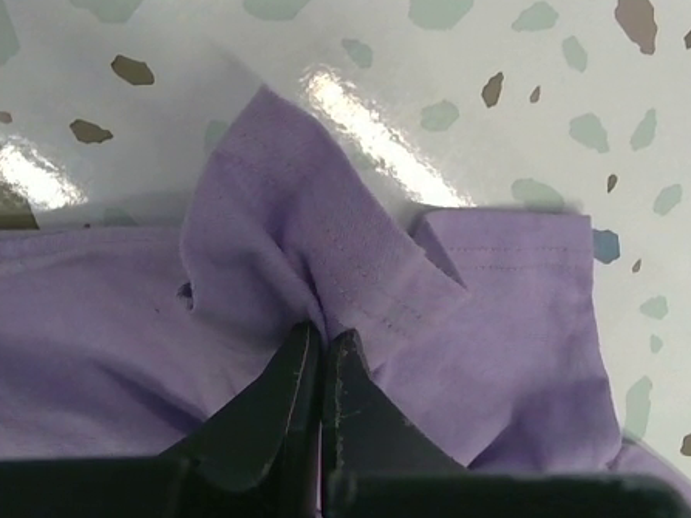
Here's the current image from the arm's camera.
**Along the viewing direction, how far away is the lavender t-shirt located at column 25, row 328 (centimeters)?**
16.8 centimeters

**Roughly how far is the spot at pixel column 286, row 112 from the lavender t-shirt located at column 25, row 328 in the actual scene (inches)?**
3.7 inches

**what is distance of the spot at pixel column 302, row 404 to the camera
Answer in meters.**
0.095 meters

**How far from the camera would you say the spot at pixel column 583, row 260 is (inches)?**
7.9 inches

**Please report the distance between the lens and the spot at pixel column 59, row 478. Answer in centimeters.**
3.4 centimeters

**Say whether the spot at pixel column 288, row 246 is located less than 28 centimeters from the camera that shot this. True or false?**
true

